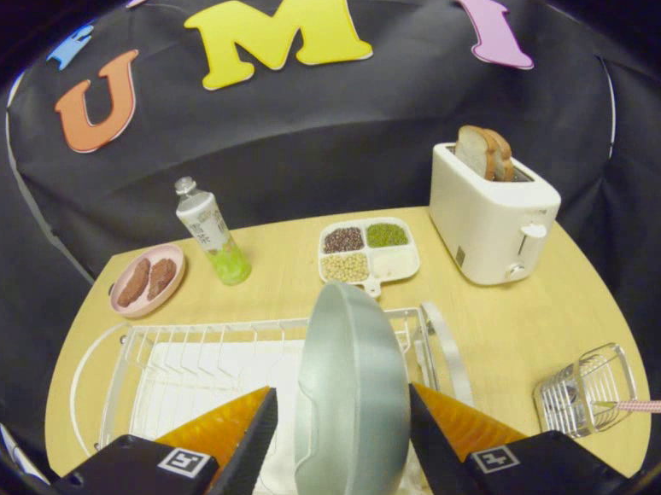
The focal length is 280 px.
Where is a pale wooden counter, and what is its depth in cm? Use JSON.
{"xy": [513, 330], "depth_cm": 33.3}
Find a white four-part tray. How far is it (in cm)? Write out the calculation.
Location: (369, 252)
Edges: (318, 256), (418, 256)
Span in the image = 418 − 318 = 100 px
Actual span ≈ 17.1 cm
Depth = focal length × actual span / span in the image = 280 × 17.1 / 100 = 47.9 cm
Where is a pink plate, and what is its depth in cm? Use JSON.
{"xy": [148, 281], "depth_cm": 48.2}
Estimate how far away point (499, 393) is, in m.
0.27
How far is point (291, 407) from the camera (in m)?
0.28
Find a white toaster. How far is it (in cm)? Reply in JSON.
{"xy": [493, 212], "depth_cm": 28.6}
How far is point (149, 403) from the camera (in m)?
0.29
